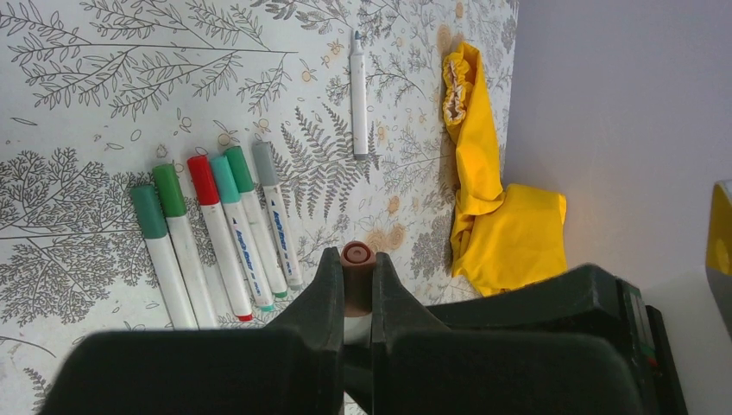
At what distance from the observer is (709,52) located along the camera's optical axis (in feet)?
1.691

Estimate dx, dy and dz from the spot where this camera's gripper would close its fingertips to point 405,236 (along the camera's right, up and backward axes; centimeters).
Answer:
(4.6, -1.1, -28.9)

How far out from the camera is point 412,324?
7.7 centimetres

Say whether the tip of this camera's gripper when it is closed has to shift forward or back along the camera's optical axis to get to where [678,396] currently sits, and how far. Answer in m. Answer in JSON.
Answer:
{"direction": "back", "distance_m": 0.042}

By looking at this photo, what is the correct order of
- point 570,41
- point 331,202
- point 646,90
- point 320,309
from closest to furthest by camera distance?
1. point 320,309
2. point 331,202
3. point 646,90
4. point 570,41

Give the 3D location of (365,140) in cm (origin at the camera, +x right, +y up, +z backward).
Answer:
(-0.2, 6.5, -34.1)

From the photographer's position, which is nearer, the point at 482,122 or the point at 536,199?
the point at 482,122

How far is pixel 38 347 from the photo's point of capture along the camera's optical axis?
185 millimetres

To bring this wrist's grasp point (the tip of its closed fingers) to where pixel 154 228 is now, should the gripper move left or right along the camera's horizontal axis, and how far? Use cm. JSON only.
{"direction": "left", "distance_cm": 12.0}

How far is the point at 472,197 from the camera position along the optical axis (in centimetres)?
49.0

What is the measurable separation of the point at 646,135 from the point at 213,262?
64.5 cm

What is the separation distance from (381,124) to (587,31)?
18.26 inches

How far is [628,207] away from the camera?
23.57 inches

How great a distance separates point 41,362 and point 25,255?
5.7 centimetres

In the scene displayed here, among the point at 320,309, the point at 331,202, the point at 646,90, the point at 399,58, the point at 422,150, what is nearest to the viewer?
the point at 320,309

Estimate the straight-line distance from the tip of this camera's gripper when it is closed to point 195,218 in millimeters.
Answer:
143

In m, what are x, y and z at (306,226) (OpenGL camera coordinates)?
(-0.053, -0.012, -0.315)

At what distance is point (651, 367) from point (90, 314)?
25.5 centimetres

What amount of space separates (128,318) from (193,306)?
0.036 m

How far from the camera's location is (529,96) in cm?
67.0

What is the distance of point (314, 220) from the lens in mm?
321

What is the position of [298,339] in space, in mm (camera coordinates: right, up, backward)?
(-8, -14, -40)

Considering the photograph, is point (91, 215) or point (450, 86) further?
point (450, 86)

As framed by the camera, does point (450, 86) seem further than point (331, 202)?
Yes

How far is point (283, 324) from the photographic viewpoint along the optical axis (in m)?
0.076

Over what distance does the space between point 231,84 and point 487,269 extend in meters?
0.412

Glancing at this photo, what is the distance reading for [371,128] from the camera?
1.192 ft
